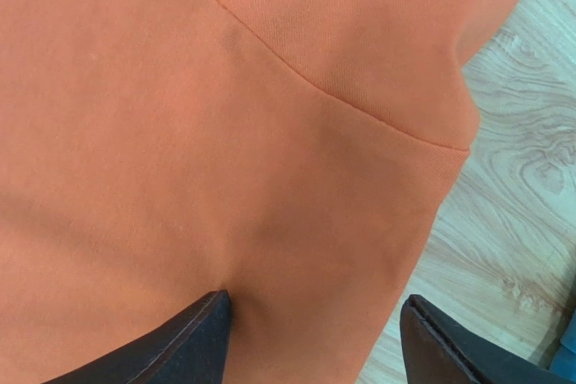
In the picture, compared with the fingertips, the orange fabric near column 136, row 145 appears higher.
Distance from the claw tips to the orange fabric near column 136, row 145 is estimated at 7 cm.
